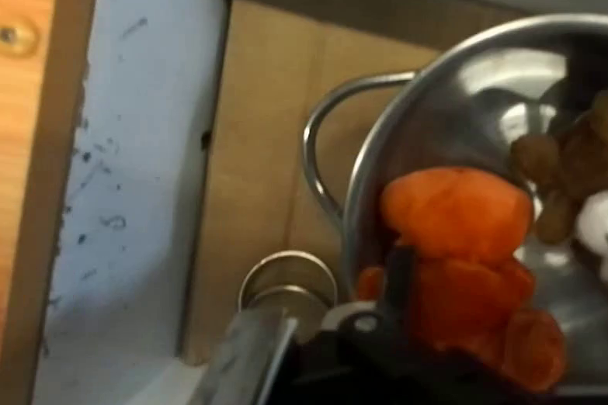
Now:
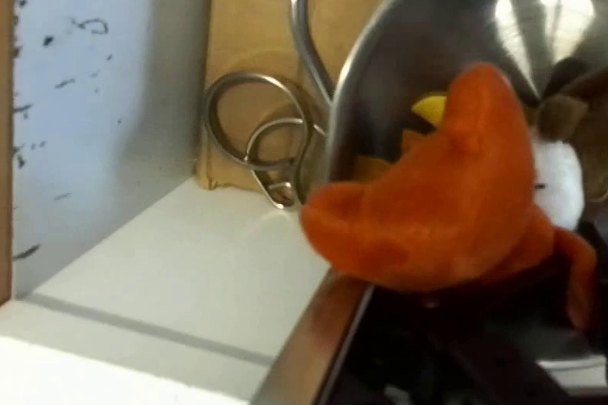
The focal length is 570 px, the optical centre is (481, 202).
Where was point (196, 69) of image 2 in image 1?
[188, 252]
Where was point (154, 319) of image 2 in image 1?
out of view
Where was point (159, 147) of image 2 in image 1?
[152, 329]
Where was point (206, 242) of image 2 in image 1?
out of view
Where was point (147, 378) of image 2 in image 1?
out of view
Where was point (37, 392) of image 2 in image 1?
out of view
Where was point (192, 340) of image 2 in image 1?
out of view
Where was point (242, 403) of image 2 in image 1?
out of view
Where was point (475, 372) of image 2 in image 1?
on the gripper
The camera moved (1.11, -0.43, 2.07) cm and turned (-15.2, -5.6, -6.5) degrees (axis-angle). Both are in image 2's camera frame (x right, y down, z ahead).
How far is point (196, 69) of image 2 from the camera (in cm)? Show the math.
Same point in image 1: (188, 252)
Lens distortion: small
Without the rotation = (188, 252) rotated by (15.2, 5.6, 6.5) degrees = (255, 71)
Disparity in x = 255 - 196 = 59 px
Pixels from centre = 255 - 481 = -226 px
Depth = (focal length * move right - pixels from centre * move ahead) / disparity = (570 * 1.11 - (-226) * 2.07) / 59 = (632.7 - (-467.82)) / 59 = 1100.52 / 59 = 18.7 cm
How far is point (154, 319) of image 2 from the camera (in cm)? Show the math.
Same point in image 1: out of view, so can't triangulate
Depth by eye ≈ 13.1 cm
